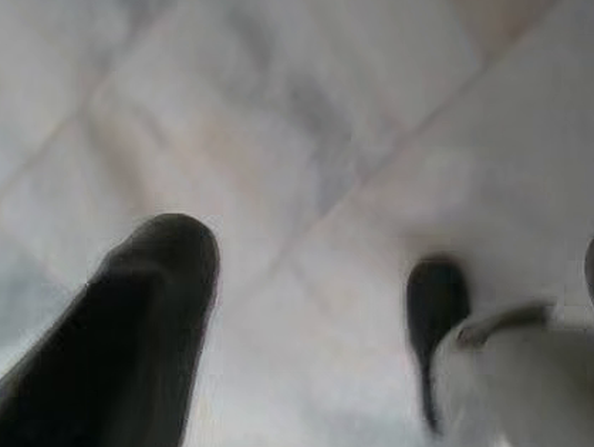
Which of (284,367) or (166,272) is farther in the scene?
(284,367)

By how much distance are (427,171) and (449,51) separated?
0.414 ft

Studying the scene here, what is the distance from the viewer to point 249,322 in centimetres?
64.1

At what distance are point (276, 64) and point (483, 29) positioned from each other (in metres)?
0.22

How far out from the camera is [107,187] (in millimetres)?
654

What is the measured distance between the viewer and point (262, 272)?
0.63m

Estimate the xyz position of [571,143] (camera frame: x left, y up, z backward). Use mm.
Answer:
(-287, 84, -568)

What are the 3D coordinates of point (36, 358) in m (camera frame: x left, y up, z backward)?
(0.029, -0.015, -0.068)

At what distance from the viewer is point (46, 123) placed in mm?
659

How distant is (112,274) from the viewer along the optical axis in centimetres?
8.1

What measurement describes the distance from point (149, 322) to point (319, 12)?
0.58 metres

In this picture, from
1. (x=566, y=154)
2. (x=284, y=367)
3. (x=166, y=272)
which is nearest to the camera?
(x=166, y=272)

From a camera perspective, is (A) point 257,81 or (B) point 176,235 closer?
(B) point 176,235

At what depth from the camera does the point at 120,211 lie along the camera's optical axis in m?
0.66

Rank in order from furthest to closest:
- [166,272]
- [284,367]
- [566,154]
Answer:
[284,367] > [566,154] > [166,272]

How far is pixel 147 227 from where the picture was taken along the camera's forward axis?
0.320 feet

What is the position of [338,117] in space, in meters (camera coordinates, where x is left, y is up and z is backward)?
(-0.045, 0.112, -0.605)

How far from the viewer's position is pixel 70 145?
0.66 metres

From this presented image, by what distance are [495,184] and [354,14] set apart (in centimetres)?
23.1

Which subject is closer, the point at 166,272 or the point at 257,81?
the point at 166,272

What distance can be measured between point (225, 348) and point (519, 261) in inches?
13.13

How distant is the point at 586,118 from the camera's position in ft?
1.85
